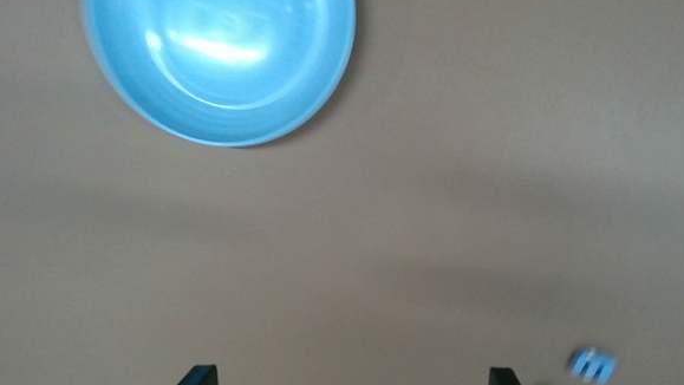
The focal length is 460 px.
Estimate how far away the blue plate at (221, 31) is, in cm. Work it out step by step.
Real size: about 19.7 cm
Edge pixels: (89, 38), (352, 38)
Apparent size = 352 - 89 = 263 px
Depth = focal length * real size / apparent size = 460 * 19.7 / 263 = 34.5 cm
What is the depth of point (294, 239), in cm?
40.3
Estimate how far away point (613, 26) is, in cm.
37.2
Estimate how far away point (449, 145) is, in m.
0.389
